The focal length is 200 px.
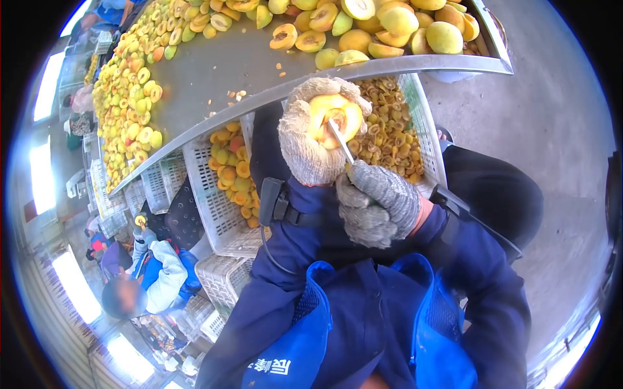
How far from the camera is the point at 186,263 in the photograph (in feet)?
2.845

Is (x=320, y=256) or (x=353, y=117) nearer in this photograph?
(x=353, y=117)

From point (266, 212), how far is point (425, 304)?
24.8 centimetres

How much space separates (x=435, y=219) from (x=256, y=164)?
413 mm

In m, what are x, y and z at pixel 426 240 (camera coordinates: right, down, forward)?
(0.154, 0.056, 0.251)

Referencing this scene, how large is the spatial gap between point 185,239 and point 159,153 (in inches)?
20.69

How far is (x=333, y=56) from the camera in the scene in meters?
0.283

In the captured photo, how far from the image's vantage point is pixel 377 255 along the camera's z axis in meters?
0.358

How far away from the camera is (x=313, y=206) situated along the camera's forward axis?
279 mm

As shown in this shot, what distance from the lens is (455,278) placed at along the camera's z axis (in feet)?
0.793

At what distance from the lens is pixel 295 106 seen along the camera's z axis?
0.192m

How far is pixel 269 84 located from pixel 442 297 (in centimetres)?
48.8

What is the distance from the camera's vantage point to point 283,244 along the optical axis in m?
0.302

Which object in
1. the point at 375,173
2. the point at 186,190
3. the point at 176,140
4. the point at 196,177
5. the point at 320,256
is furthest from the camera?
the point at 186,190

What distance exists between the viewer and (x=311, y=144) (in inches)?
8.40

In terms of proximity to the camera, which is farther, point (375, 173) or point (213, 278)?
point (213, 278)

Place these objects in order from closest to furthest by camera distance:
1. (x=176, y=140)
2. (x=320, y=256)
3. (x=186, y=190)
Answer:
(x=320, y=256)
(x=176, y=140)
(x=186, y=190)

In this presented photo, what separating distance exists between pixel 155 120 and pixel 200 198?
393 mm

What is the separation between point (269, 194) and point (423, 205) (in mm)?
218

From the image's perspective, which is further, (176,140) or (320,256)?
(176,140)

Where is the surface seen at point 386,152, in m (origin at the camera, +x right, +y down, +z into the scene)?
(0.226, -0.161, 0.617)

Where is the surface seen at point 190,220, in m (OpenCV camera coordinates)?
(-0.645, 0.096, 0.861)

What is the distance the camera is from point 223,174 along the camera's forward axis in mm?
760
